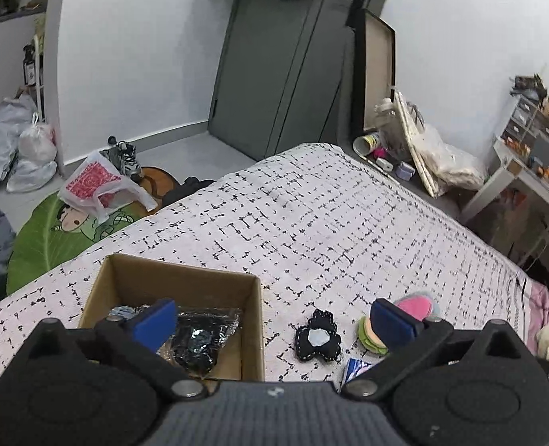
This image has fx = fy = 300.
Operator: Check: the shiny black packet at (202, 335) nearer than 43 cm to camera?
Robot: Yep.
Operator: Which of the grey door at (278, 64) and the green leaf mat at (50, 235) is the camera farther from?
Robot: The grey door.
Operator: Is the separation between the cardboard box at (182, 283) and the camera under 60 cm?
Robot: Yep.
